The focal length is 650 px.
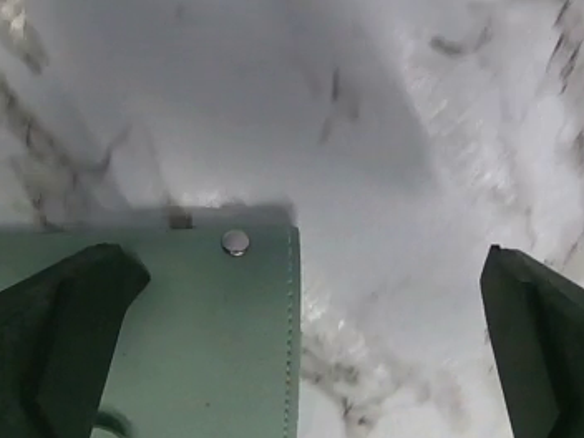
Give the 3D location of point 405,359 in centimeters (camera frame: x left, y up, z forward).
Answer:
(-3.4, -4.2, 19.5)

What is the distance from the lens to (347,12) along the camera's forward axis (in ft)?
0.47

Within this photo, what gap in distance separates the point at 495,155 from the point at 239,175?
0.07m

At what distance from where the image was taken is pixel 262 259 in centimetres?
16.0

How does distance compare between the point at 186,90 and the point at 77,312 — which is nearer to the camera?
the point at 77,312

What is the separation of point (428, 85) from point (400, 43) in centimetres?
1.3

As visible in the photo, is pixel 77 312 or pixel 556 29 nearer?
pixel 77 312

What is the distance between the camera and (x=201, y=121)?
15.1cm

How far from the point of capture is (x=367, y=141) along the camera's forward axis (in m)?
0.16

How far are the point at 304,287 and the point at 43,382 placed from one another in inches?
3.18

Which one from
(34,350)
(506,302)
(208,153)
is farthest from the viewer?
(208,153)

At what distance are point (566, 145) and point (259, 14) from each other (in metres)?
0.09

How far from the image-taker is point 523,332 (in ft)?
0.40

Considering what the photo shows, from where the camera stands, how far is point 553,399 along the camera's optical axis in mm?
105

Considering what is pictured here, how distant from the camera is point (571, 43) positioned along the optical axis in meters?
0.15

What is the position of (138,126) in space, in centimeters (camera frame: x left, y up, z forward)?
(3.5, 2.1, 15.0)

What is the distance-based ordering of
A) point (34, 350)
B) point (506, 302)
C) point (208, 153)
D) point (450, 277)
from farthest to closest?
point (450, 277), point (208, 153), point (506, 302), point (34, 350)

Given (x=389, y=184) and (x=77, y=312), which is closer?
(x=77, y=312)

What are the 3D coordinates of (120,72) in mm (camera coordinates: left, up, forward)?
(37, 32, 143)

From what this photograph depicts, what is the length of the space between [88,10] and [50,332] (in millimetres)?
66

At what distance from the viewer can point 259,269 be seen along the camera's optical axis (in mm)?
161

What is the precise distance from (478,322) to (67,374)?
0.12m

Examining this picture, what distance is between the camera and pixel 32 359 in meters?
0.11
